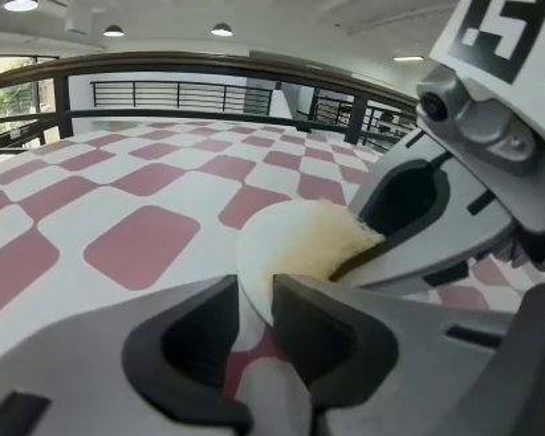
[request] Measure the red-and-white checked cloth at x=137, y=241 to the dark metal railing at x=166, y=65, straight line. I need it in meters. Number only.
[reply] 0.715
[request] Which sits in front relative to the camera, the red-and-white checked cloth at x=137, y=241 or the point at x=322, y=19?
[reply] red-and-white checked cloth at x=137, y=241
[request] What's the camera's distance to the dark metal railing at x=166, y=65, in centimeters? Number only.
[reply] 51.6
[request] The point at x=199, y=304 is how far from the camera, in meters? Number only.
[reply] 0.074
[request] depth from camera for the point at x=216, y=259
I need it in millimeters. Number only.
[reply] 147
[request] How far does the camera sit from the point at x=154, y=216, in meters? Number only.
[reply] 0.167
